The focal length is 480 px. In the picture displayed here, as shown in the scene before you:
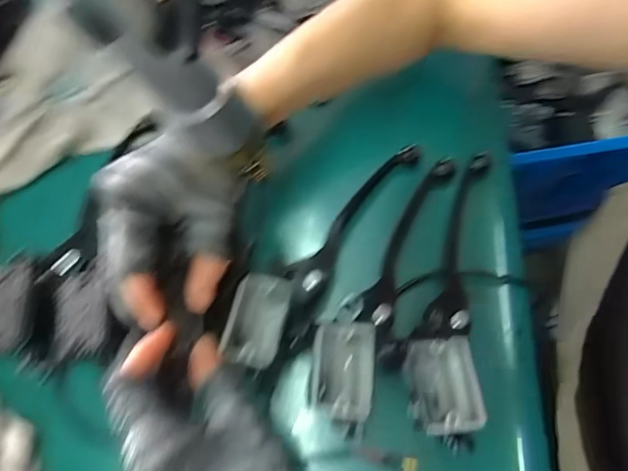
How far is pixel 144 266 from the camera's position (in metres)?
0.28

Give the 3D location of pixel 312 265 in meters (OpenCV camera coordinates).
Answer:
(-0.001, 0.022, 0.350)

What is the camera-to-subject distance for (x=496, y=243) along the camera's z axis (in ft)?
1.35

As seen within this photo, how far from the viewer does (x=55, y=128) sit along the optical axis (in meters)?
0.40

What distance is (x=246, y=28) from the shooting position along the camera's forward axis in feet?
1.46

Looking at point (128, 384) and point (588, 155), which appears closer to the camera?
point (128, 384)

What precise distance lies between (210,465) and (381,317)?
14.1cm

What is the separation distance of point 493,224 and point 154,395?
29.7 cm

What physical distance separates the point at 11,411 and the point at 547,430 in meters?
0.42

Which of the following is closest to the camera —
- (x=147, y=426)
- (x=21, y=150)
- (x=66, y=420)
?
(x=147, y=426)

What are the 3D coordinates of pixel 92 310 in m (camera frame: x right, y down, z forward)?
(-0.139, 0.047, 0.300)

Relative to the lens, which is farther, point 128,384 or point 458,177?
point 458,177

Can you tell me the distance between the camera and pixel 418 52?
36.3 centimetres

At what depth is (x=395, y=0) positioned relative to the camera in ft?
1.06

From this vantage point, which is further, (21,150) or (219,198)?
(21,150)

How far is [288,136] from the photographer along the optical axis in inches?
16.77

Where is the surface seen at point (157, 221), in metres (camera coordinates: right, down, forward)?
(-0.089, -0.008, 0.270)

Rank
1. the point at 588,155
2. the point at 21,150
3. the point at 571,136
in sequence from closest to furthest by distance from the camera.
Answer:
the point at 21,150 → the point at 588,155 → the point at 571,136

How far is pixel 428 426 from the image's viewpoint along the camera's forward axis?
0.895 feet

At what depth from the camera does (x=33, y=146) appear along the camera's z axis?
15.61 inches

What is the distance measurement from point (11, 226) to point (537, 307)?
18.20 inches

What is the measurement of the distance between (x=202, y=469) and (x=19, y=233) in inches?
10.91
